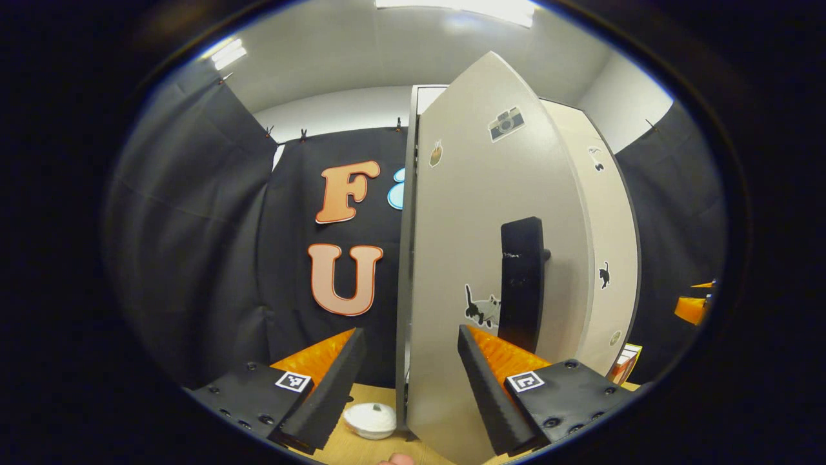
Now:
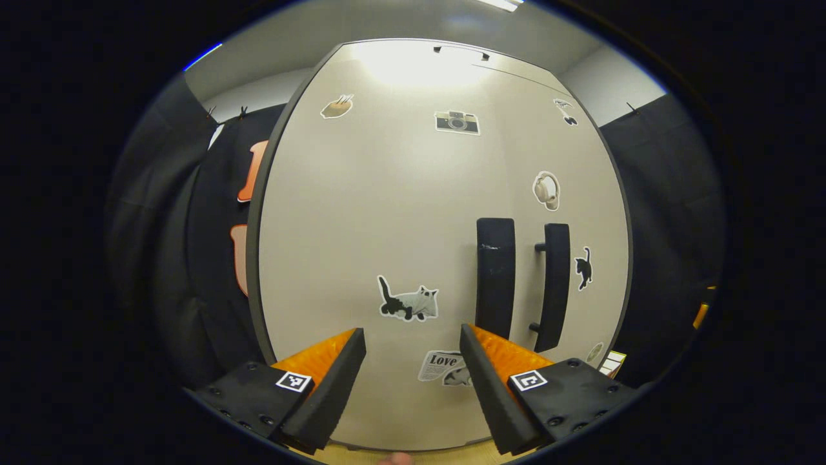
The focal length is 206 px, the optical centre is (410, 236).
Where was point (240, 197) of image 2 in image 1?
[318, 219]
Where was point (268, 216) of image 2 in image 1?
[421, 246]
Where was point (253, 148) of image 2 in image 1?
[324, 174]
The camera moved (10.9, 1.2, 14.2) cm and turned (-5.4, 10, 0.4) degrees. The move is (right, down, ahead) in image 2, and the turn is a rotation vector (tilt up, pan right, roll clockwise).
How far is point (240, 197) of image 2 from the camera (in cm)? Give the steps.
Same point in image 1: (318, 219)
Lens distortion: too large to triangulate
Depth by eye: about 56.3 cm
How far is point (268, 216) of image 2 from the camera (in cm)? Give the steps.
Same point in image 1: (421, 246)
Lens distortion: too large to triangulate
Depth by eye: about 17.8 cm
